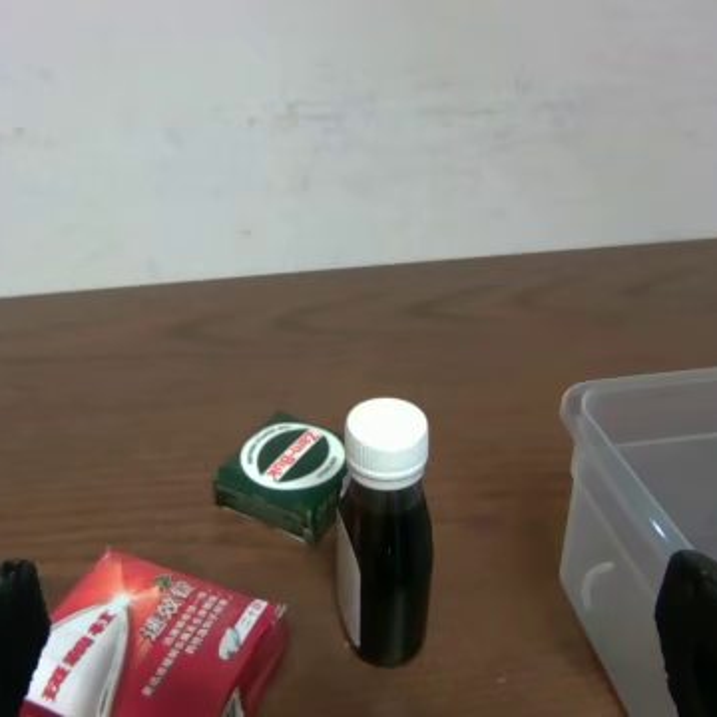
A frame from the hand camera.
Input: In a straight line, how far is the red box at (162, 638) from the fingertips?
A: 37.3 centimetres B: 8.4 centimetres C: 17.7 centimetres
Output: C
